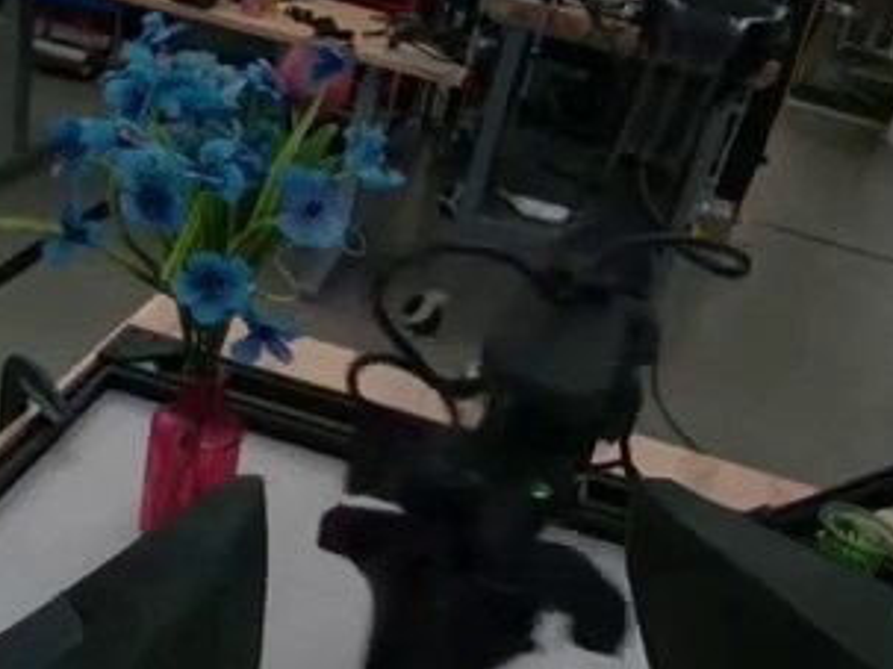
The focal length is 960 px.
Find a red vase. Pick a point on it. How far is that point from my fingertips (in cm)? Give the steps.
Where the fingertips would meet: pixel (460, 529), depth ~ 11.0 cm
Red vase: pixel (193, 461), depth ~ 60.8 cm
Ahead = object depth - fingertip depth = 60.8 - 11.0 = 49.8 cm
Right of the fingertips ~ -12.4 cm
Down from the fingertips ~ 4.4 cm
Straight-line distance = sqrt(ahead**2 + right**2 + down**2) = sqrt(49.8**2 + (-12.4)**2 + 4.4**2) = 51.5 cm
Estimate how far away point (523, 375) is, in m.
0.435
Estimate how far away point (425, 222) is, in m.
3.504
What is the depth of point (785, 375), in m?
3.137
